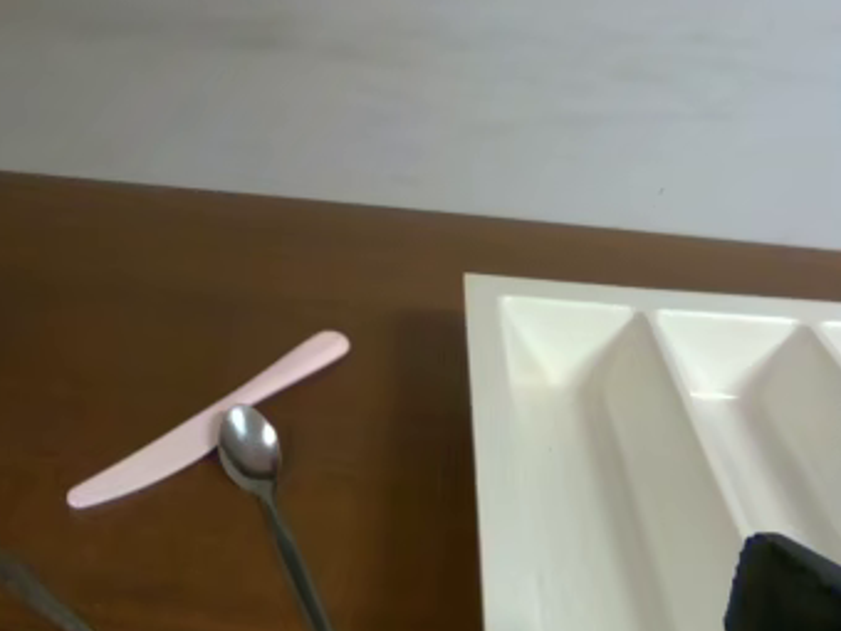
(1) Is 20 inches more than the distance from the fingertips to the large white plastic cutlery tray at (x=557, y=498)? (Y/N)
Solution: Y
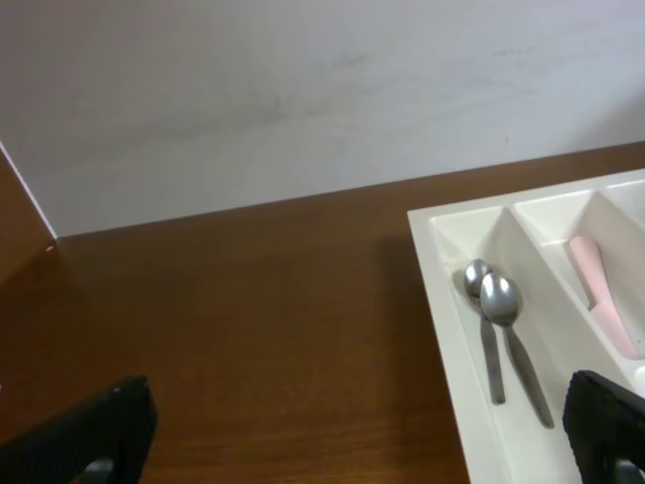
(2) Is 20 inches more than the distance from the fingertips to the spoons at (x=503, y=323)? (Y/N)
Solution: Y
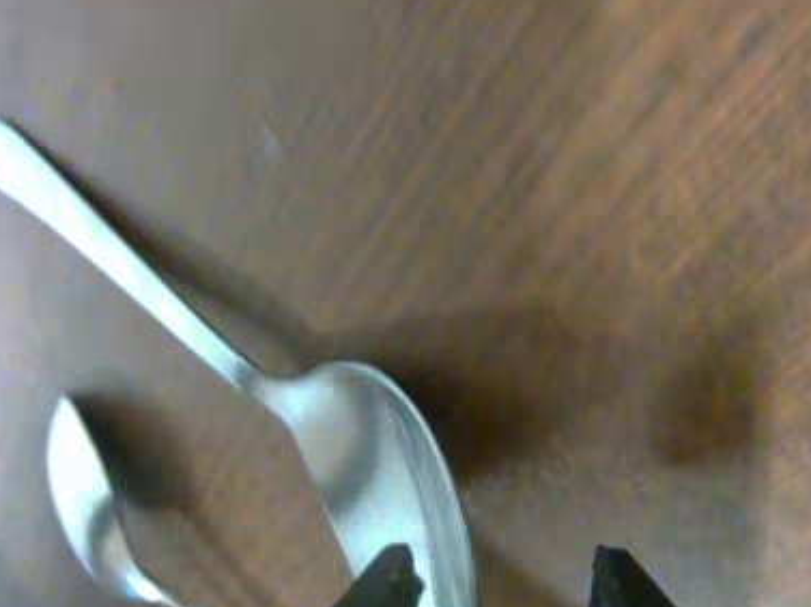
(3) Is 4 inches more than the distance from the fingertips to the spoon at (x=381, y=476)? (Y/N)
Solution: Y
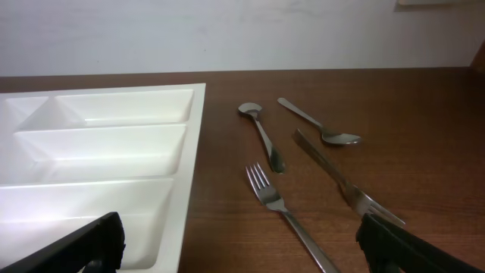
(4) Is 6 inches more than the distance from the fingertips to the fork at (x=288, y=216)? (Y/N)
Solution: N
